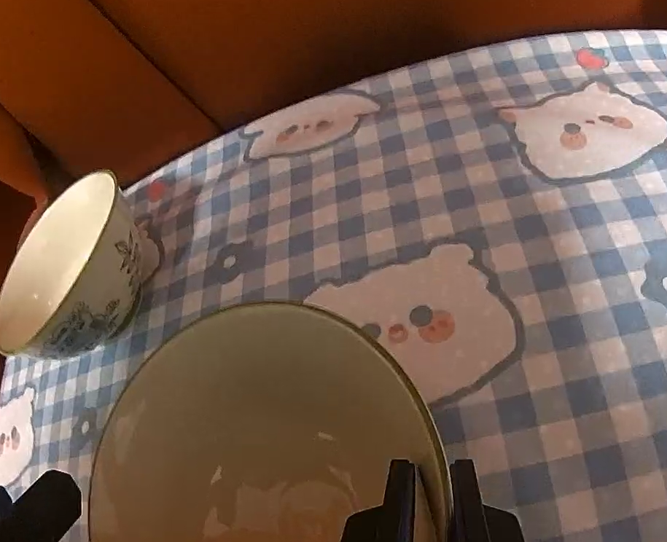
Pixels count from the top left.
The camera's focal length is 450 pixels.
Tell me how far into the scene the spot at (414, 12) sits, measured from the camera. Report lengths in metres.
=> 0.276 metres
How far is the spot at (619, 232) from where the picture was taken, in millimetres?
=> 180 millimetres
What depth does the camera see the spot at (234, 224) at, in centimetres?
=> 28.2 centimetres
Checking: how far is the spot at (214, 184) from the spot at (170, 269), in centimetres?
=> 7.0 centimetres
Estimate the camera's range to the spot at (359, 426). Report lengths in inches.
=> 5.2 inches
